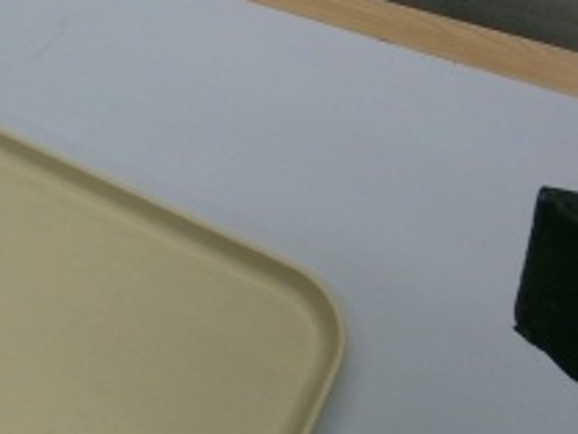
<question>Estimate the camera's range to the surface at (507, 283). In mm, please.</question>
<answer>285 mm</answer>
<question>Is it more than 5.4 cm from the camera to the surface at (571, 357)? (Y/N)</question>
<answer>Y</answer>
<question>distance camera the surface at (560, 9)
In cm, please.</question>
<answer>167.5 cm</answer>
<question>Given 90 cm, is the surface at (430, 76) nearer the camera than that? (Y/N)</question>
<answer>Y</answer>
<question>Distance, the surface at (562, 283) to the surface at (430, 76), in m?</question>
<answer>0.319 m</answer>
